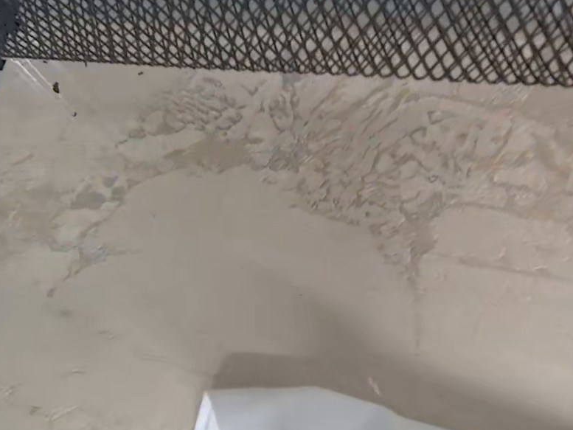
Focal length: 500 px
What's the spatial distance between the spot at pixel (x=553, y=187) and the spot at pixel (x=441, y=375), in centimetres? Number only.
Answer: 9
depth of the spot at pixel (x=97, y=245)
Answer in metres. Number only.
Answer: 0.25
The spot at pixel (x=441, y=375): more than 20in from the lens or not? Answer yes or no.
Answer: No
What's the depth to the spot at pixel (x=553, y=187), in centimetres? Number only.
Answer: 22
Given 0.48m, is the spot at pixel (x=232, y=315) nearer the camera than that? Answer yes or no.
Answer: Yes
